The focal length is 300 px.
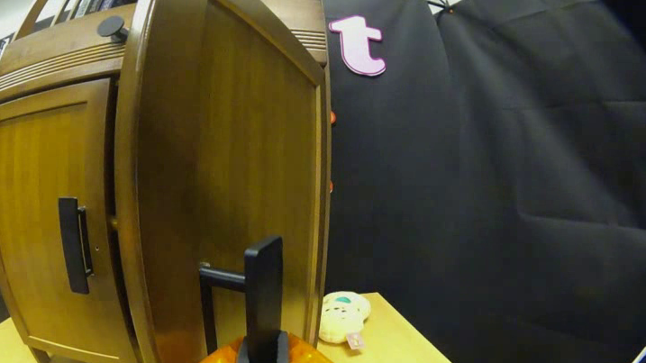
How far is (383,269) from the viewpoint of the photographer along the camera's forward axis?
3.408 feet

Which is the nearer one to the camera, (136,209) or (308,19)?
(136,209)

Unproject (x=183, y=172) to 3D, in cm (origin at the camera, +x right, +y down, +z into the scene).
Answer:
(-6.7, -0.6, 12.7)

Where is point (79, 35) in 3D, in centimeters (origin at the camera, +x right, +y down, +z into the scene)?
(-35.4, -28.9, 27.6)

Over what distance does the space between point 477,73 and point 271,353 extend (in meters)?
1.213

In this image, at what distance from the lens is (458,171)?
105.9cm

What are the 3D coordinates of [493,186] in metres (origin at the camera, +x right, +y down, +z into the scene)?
(0.618, -0.003, 0.907)

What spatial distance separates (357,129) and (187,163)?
918mm

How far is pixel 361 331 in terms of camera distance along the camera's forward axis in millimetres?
712

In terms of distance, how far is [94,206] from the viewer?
29.4cm

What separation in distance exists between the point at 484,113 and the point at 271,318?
3.651 feet

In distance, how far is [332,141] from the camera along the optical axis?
99.6cm

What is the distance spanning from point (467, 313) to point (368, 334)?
484mm

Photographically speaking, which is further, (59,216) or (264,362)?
(59,216)

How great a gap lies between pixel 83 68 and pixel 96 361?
1.889 ft

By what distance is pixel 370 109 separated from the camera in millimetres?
1010

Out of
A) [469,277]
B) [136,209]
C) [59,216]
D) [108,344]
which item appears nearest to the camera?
[136,209]

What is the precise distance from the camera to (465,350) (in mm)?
837

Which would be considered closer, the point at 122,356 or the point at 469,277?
the point at 122,356

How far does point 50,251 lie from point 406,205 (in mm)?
1047

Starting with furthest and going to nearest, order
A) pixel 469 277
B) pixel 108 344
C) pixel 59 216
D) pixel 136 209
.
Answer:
pixel 469 277, pixel 108 344, pixel 59 216, pixel 136 209

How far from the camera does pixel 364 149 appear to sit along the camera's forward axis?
1.012 metres

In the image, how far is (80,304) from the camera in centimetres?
28.8
